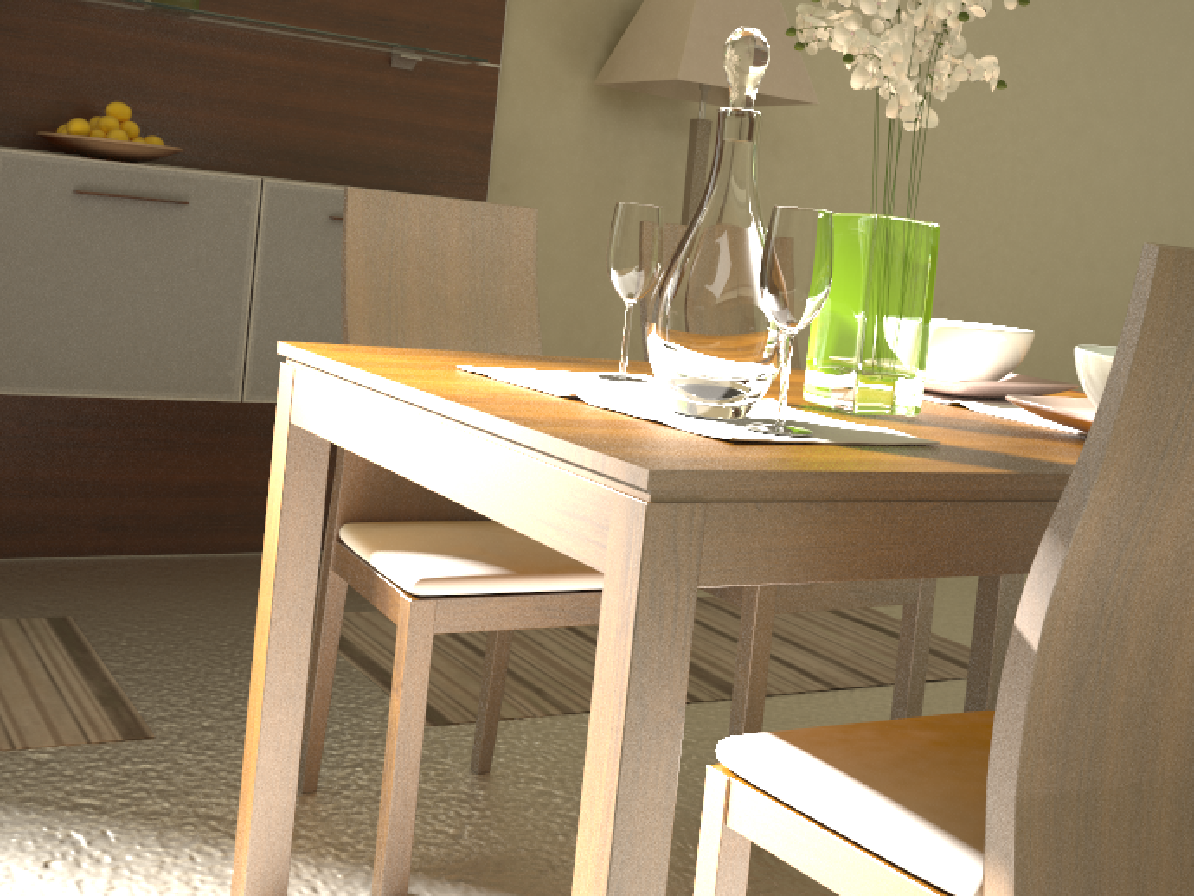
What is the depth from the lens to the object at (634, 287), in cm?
201.4
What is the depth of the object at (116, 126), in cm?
377.7
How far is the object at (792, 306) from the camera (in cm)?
159.2
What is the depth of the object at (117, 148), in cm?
379.3
